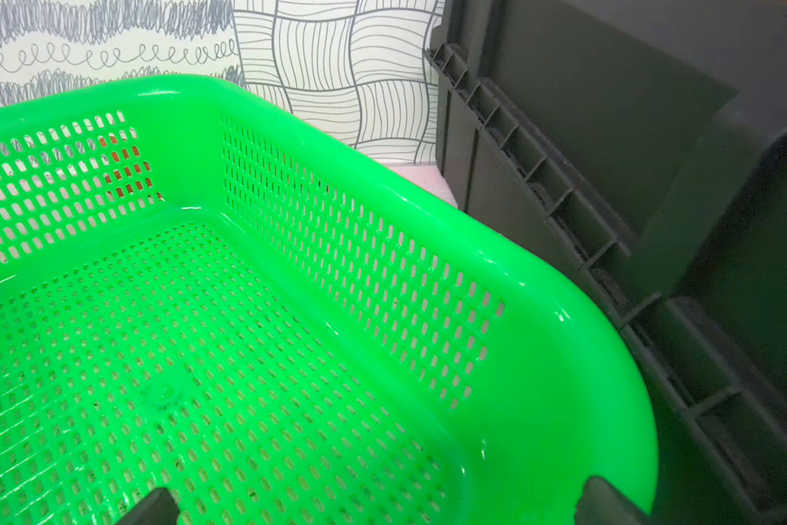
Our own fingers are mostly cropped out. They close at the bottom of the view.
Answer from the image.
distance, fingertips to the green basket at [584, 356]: 84 millimeters
